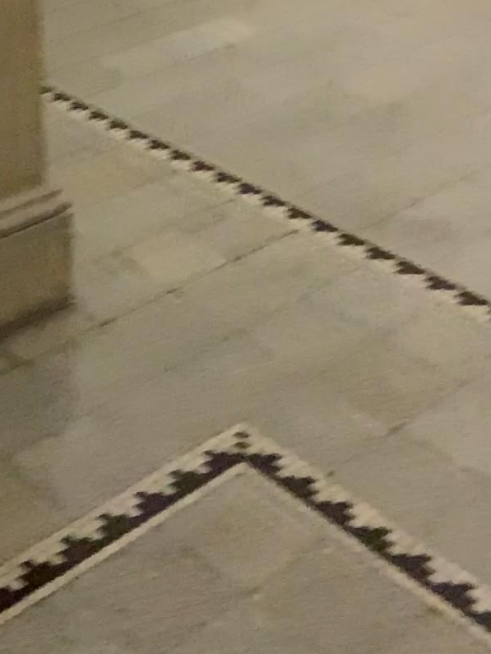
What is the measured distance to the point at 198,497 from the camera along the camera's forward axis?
2.24 m

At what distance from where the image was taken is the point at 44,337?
258 cm

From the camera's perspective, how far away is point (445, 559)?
2139 millimetres

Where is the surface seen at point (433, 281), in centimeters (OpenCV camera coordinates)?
(40, -10, 282)

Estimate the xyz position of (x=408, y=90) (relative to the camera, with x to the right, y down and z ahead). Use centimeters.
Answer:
(46, -66, 366)

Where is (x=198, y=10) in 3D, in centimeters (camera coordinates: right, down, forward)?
(-15, -101, 409)

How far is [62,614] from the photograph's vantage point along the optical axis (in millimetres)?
1997

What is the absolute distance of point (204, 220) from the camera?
2996mm

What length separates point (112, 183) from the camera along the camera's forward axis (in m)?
3.13

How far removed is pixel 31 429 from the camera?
236 centimetres

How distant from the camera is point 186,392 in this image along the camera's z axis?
8.11 feet

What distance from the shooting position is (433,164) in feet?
10.8
